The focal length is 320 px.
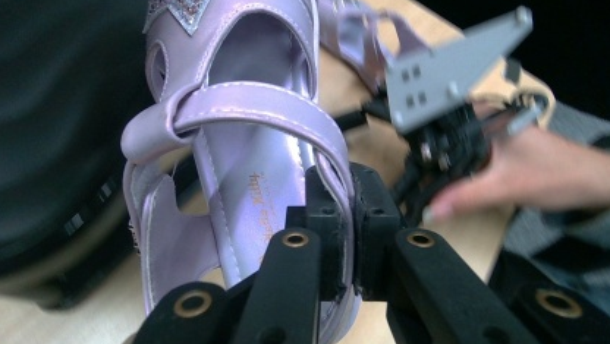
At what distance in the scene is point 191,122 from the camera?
0.08m

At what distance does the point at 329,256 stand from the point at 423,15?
0.49 m

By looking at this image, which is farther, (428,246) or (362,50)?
(362,50)

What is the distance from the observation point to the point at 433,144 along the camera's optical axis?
24.7 centimetres

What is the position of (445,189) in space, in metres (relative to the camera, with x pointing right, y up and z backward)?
(0.112, -0.014, -0.254)

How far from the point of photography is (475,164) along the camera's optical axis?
0.25 metres

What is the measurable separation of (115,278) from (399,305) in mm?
233

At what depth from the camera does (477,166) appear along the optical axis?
0.25m

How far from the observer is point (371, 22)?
1.198ft

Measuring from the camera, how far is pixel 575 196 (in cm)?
24.2

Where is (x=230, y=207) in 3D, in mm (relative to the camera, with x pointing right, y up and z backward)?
(-33, -16, -144)

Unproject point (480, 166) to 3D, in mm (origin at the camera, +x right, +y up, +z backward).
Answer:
(137, 5, -248)

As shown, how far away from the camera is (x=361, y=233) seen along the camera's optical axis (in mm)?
83

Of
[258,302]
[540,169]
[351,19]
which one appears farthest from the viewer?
[351,19]

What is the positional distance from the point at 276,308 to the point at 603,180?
290 mm

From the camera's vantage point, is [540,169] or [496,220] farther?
[496,220]

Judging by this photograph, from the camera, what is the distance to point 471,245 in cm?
30.3

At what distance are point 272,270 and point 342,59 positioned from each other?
14.57 inches

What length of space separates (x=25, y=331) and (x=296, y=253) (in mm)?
248

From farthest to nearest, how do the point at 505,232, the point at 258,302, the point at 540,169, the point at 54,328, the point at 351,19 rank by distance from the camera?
the point at 351,19
the point at 505,232
the point at 540,169
the point at 54,328
the point at 258,302

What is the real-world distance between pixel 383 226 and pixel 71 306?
25.0 cm

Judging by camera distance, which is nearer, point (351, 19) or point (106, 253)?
point (106, 253)

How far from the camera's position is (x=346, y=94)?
37.1 cm
